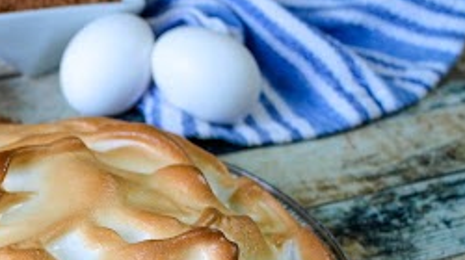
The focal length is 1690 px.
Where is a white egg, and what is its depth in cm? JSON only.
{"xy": [207, 73], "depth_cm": 82.2}
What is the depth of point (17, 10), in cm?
87.1
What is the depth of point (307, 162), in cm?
83.2
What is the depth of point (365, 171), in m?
0.825
